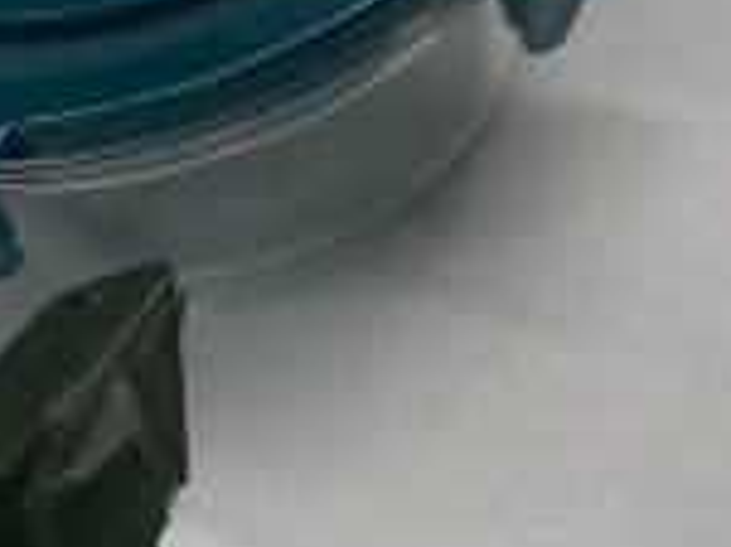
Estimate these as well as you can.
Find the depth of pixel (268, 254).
Depth: 8 in.
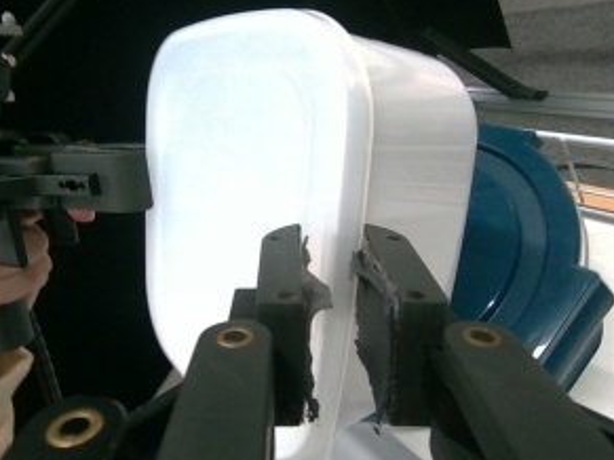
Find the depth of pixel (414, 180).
Depth: 5 in.
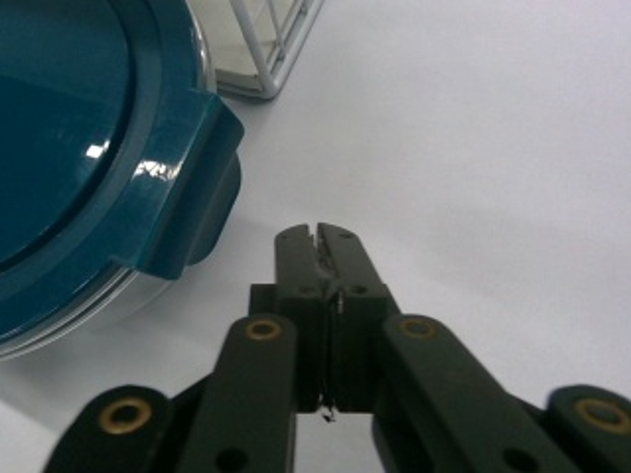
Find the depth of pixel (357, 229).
Depth: 6 in.
